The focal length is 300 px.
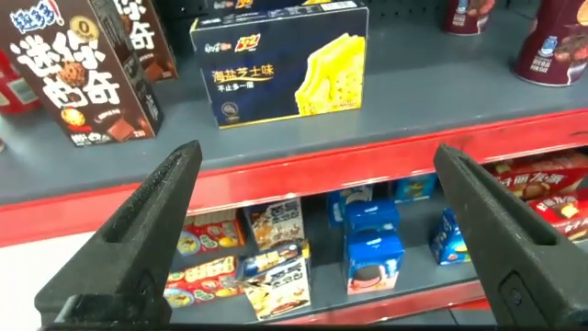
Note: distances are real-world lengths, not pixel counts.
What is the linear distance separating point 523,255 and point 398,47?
446 millimetres

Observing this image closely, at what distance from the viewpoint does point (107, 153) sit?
319 millimetres

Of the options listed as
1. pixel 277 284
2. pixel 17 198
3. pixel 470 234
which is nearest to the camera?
pixel 470 234

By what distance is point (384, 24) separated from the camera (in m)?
0.523

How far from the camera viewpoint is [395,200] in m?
0.747

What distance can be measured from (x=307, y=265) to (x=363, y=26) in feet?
1.244

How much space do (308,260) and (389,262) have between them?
0.150 m

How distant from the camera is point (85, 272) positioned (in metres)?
0.068

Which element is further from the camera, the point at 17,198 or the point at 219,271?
the point at 219,271

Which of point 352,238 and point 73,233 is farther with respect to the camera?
point 352,238

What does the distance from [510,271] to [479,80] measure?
36.9 cm

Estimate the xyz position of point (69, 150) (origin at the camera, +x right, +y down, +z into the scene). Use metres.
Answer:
(-0.242, -0.022, 0.328)

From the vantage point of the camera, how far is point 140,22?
37.2 centimetres

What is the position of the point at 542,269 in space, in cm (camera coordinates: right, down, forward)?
(5.7, 2.3, 7.1)

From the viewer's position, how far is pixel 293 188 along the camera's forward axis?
0.306m

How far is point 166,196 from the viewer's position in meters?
0.092

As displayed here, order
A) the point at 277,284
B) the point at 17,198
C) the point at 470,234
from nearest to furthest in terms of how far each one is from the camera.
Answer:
the point at 470,234 < the point at 17,198 < the point at 277,284

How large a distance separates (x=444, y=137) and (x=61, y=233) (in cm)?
39.4

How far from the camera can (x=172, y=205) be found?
0.314 ft

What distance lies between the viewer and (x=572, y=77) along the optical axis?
0.348m

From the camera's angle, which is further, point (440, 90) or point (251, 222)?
point (251, 222)

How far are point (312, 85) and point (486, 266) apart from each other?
0.255 meters

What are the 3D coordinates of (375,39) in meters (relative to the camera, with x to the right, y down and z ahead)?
(0.129, -0.207, 0.483)
